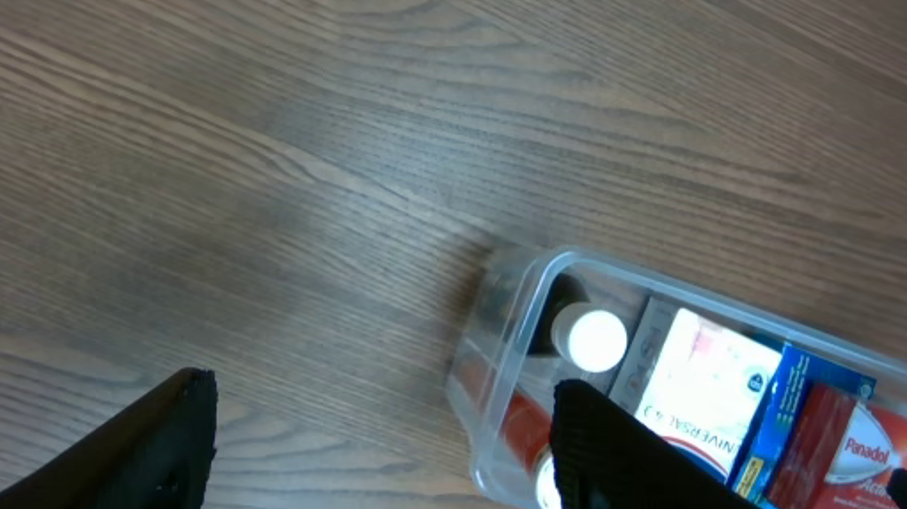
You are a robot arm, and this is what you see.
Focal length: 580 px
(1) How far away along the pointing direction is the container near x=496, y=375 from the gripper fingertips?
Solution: 0.146 meters
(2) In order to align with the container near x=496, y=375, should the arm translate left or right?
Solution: right
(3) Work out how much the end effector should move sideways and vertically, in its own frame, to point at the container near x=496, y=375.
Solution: right: 0.057 meters / down: 0.132 meters
